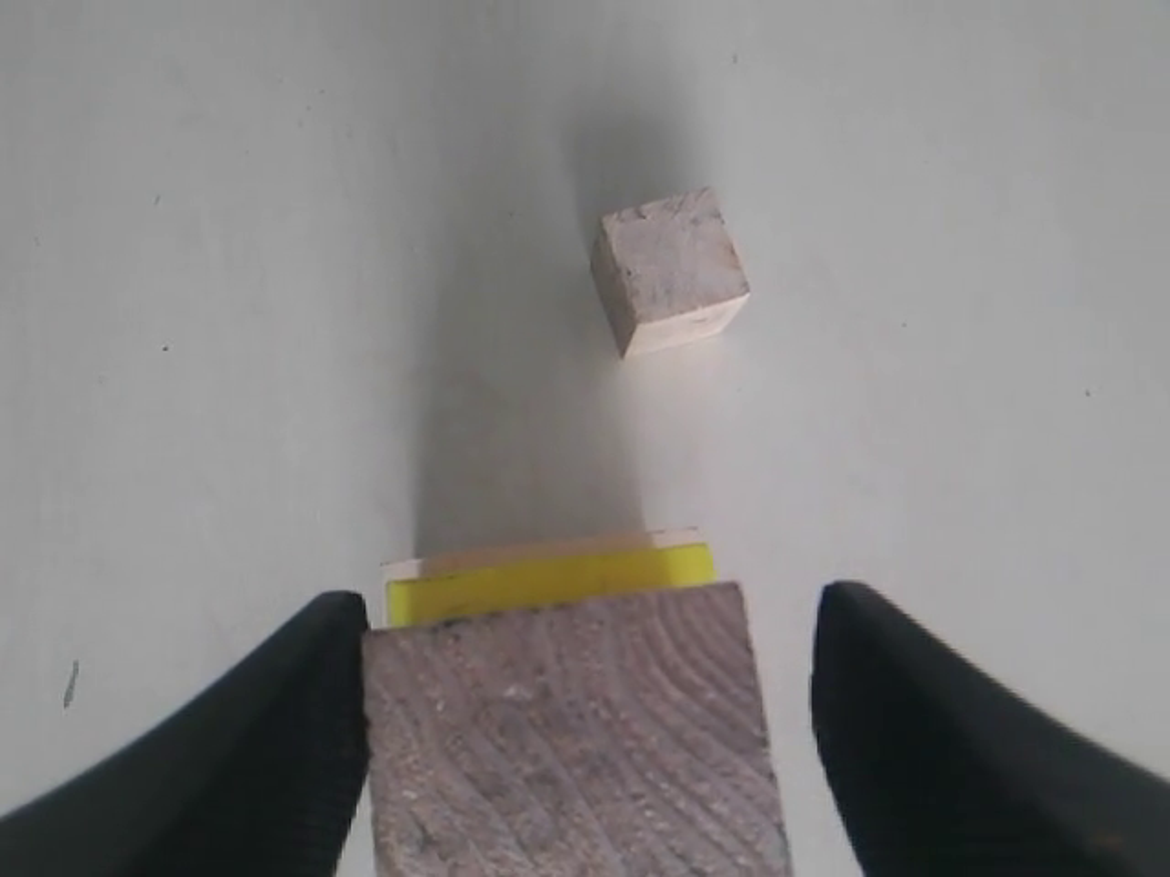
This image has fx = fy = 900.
**Question:** The tiny cube at [668, 273]: how wide, in meters? Tell me briefly.
**Answer:** About 0.049 meters, judging by the image.

